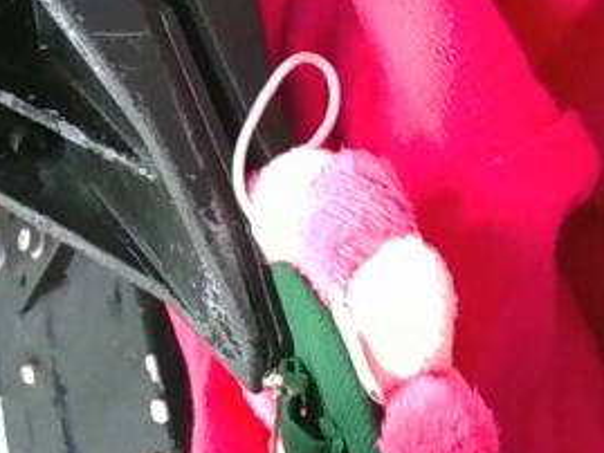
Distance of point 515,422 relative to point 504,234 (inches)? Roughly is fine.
Approximately 1 inch.

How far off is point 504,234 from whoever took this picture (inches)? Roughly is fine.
I'd say 5 inches.

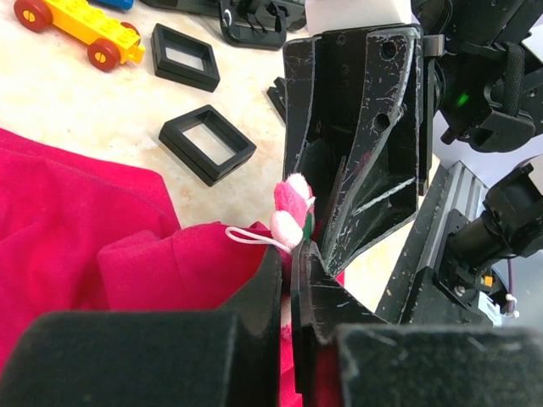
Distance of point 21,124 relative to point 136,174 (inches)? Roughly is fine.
Approximately 4 inches.

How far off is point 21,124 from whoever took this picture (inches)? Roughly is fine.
I'd say 11 inches.

